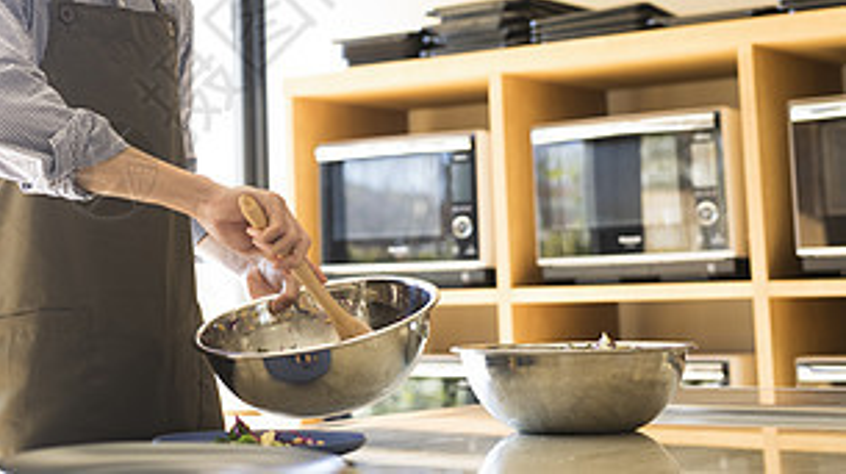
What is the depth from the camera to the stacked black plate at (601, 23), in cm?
300.2
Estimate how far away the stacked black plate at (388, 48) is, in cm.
331.6
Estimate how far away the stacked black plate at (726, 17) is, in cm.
285.9
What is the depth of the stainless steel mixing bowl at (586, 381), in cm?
136.3
